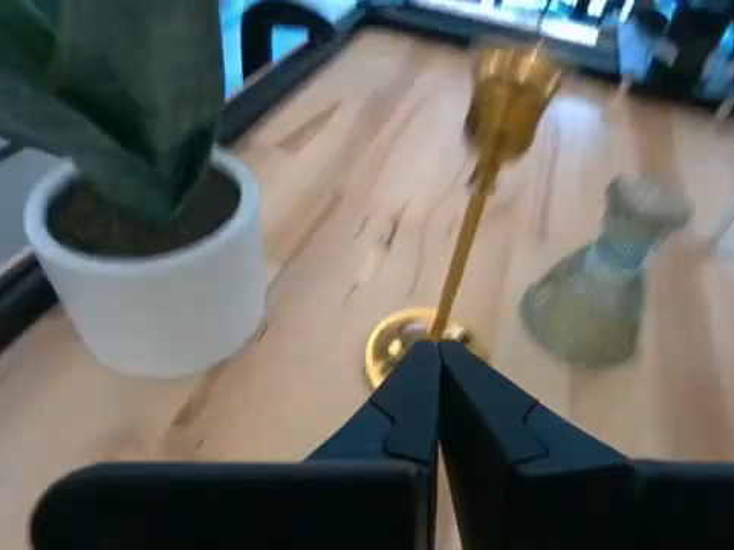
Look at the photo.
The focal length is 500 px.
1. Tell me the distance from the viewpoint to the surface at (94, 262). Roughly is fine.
8 inches
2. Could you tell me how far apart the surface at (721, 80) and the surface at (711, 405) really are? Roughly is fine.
17 inches
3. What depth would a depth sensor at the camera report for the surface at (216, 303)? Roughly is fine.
9 inches
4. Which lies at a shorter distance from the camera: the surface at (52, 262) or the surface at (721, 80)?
the surface at (52, 262)
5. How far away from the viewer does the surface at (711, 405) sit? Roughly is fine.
10 inches
